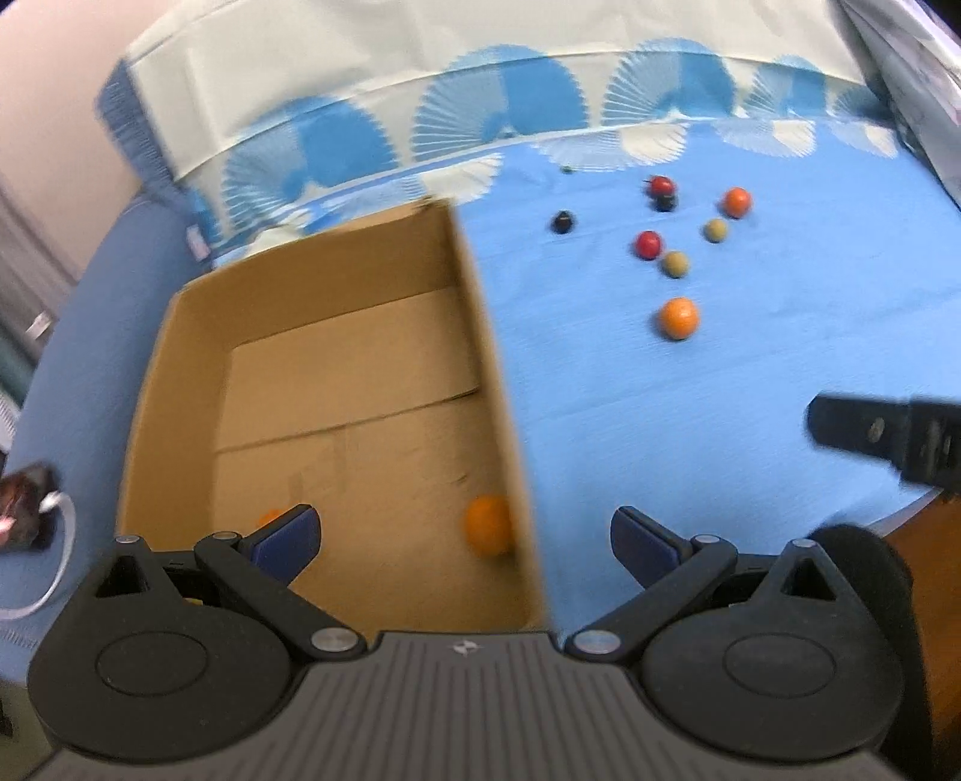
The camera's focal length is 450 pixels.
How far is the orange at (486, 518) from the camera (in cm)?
30.0
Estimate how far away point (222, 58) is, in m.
0.403
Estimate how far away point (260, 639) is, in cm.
5.6
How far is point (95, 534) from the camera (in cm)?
25.6
